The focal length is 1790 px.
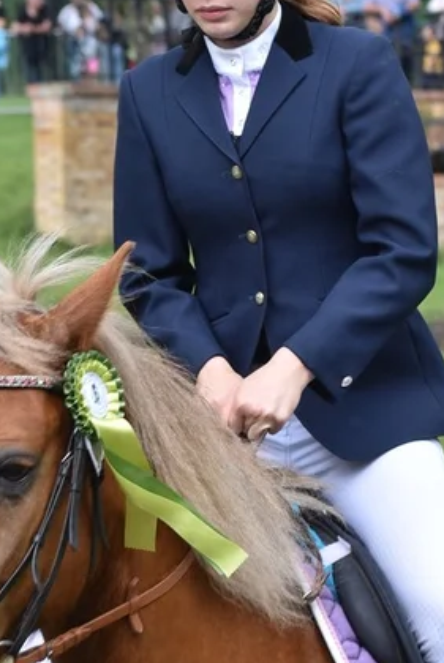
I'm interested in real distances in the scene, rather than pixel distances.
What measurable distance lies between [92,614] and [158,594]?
13cm

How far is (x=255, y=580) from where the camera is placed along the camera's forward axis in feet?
11.4

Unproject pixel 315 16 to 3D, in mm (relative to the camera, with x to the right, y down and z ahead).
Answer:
(207, -701, 3964)

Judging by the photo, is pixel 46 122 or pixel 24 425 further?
pixel 46 122

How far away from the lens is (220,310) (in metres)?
3.90

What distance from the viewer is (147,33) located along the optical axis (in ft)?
78.4

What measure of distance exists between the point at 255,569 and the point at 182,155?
929 millimetres

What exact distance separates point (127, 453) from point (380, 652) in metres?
0.75

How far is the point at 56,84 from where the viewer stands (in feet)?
70.3

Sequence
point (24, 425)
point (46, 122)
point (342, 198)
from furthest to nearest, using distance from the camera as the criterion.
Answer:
point (46, 122) → point (342, 198) → point (24, 425)

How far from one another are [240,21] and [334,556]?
1142mm

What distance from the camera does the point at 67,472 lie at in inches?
126

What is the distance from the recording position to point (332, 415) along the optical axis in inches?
149

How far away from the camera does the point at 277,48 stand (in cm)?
385

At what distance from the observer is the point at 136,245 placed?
3.96 m

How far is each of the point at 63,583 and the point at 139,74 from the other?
1305 mm

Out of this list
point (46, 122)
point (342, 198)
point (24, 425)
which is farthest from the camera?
point (46, 122)

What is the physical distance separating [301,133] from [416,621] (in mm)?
1046

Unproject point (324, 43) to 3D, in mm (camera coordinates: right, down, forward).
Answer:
(222, -623, 3852)

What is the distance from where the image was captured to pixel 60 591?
322 cm

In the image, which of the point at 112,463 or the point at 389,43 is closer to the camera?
the point at 112,463

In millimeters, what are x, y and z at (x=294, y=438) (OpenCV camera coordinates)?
(159, 233, 3913)
